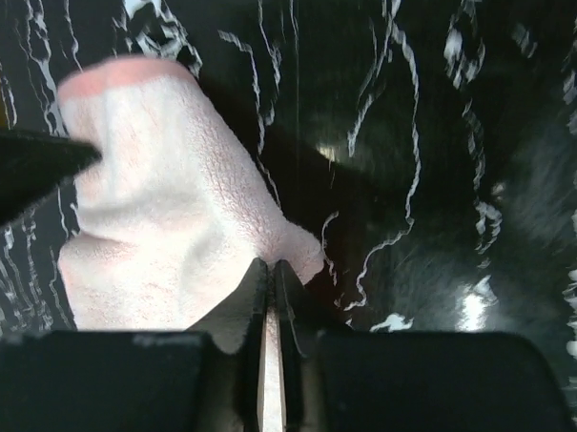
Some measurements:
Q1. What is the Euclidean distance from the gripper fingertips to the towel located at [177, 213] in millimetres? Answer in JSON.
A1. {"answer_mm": 88}

